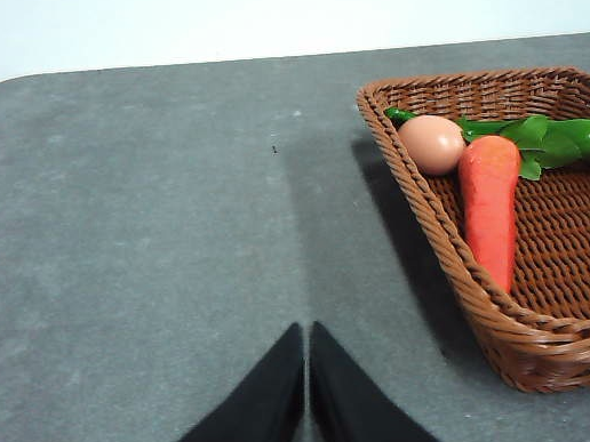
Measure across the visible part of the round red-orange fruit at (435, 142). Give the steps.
Physical span ≈ 5.0 cm
Edges: (419, 115), (452, 171)
Span in pixels = √((452 - 419)² + (171 - 115)²) = 65 px
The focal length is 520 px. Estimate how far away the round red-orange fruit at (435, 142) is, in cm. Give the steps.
Distance = focal length × physical span / span in pixels = 520 × 5.0 / 65 = 40.0 cm
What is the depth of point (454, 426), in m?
0.233
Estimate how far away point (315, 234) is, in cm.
35.9
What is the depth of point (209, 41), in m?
0.694
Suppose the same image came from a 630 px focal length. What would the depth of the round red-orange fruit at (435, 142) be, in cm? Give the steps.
Distance = focal length × physical span / span in pixels = 630 × 5.0 / 65 = 48.5 cm
